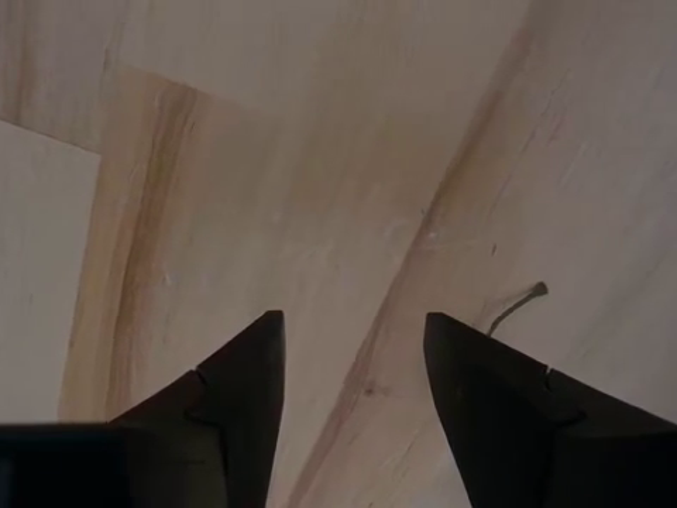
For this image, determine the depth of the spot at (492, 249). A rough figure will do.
Approximately 6 inches.
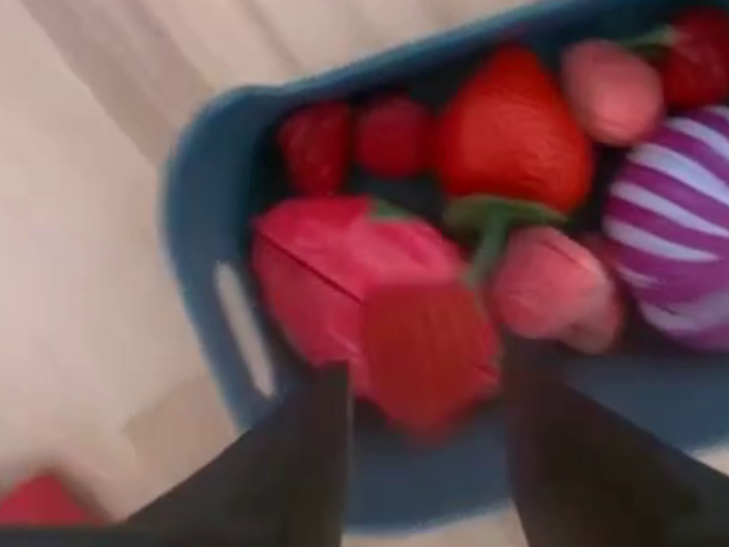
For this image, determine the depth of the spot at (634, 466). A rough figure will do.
Approximately 3 inches.
